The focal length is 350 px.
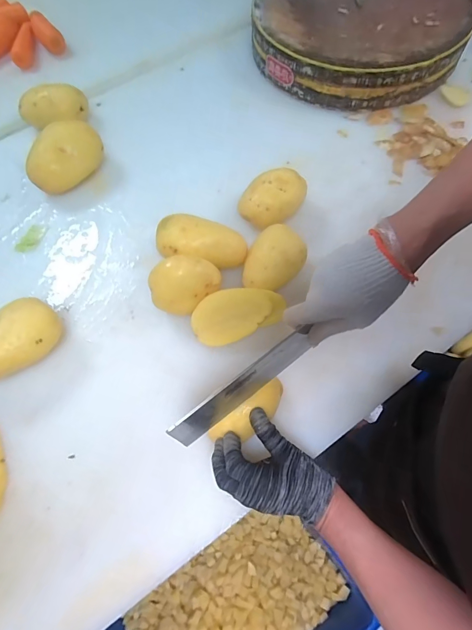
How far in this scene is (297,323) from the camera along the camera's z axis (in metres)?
0.36

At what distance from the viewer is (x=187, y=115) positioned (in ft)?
2.44

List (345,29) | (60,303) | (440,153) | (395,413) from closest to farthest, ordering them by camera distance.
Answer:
(395,413) < (60,303) < (440,153) < (345,29)

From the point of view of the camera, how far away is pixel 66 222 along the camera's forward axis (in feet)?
1.99

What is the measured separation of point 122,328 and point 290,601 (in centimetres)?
94.1

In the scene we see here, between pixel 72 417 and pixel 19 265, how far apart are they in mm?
277

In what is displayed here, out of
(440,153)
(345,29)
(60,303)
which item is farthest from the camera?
(345,29)

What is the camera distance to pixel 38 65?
2.559 feet

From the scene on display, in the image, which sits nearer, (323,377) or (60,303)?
(323,377)

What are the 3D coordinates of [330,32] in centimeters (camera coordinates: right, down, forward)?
(19.2, -56.9, 70.0)

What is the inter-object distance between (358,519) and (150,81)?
0.89 m

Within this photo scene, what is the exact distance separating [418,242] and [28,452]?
0.50 metres

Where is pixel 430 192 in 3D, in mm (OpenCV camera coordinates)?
(177, -111, 315)

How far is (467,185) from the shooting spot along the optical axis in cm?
29.9

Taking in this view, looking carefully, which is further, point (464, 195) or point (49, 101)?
point (49, 101)

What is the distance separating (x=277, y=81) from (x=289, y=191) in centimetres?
36.1

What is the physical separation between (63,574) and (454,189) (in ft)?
1.82

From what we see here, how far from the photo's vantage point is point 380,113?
2.274 ft

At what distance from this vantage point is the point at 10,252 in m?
0.57

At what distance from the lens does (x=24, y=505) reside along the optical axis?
412mm

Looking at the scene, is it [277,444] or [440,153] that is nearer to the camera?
[277,444]

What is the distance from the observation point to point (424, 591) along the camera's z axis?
28.1cm

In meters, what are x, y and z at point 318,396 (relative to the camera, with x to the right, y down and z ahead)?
(0.109, 0.106, 0.456)
